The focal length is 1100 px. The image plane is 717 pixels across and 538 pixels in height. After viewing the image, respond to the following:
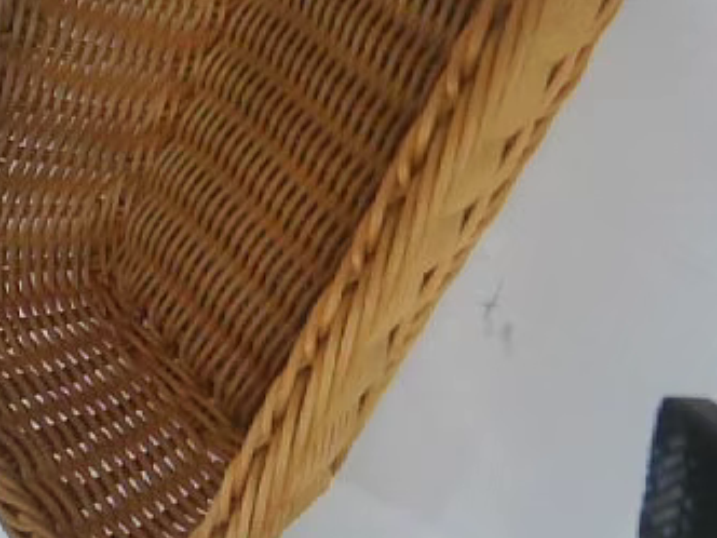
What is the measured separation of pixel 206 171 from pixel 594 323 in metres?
0.149

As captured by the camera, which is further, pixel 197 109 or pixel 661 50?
pixel 197 109

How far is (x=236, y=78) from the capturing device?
0.376 meters

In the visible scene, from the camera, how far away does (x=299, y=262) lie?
1.173ft

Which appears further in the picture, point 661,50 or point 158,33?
point 158,33

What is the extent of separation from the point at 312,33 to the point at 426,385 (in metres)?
0.118

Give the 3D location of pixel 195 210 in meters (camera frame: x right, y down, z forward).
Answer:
(-0.057, -0.020, 0.386)

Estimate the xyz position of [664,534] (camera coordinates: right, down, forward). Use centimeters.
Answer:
(3.2, 2.8, 12.3)

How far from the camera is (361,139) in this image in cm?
34.3

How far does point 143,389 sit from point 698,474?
283mm

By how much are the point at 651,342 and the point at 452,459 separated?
68mm

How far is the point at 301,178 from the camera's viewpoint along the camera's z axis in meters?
0.358

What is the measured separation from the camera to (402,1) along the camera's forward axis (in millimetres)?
335

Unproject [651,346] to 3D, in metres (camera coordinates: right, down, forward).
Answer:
(0.073, 0.019, 0.291)

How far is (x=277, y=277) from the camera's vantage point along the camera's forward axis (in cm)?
36.2

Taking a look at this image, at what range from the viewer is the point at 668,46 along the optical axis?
0.285 meters

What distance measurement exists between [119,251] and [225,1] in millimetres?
103

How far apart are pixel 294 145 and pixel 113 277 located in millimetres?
99

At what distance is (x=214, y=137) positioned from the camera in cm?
38.1

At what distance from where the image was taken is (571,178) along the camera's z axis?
304 mm

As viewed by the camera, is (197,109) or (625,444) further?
(197,109)
